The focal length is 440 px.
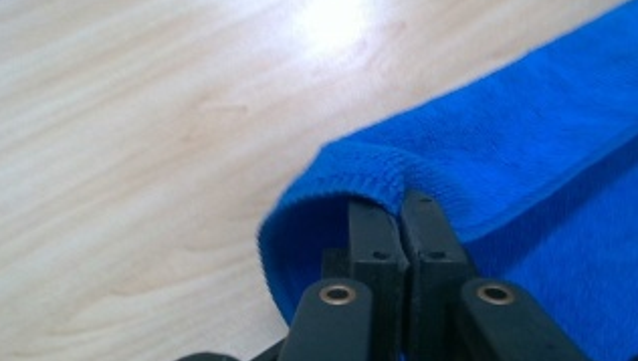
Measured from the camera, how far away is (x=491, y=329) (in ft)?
0.200

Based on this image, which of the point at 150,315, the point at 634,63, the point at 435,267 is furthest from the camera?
the point at 634,63

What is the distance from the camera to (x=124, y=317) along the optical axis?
158mm

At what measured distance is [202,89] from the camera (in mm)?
223

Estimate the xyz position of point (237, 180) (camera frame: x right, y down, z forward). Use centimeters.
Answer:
(-3.4, 0.0, 18.8)

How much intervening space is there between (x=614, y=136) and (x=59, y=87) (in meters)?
0.262

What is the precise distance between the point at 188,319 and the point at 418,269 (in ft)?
0.347

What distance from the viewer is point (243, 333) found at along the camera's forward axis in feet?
0.491

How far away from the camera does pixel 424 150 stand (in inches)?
6.70

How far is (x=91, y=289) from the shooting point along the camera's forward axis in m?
0.166

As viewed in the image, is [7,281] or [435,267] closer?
[435,267]

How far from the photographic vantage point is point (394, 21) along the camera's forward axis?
0.790 feet

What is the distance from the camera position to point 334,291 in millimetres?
73

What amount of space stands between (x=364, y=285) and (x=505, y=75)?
0.159 metres

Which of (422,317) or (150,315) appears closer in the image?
(422,317)

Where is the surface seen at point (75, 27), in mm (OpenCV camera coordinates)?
(-140, -88, 264)

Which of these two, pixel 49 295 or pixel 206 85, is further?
pixel 206 85

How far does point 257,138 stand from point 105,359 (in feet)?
0.345

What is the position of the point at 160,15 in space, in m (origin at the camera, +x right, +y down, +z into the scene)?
(-0.091, -0.096, 0.264)

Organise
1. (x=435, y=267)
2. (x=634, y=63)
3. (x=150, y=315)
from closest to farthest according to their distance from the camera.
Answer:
(x=435, y=267) → (x=150, y=315) → (x=634, y=63)

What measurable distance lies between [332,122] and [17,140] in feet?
0.489

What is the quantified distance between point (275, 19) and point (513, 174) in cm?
15.9

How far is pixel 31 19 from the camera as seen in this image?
0.893 feet
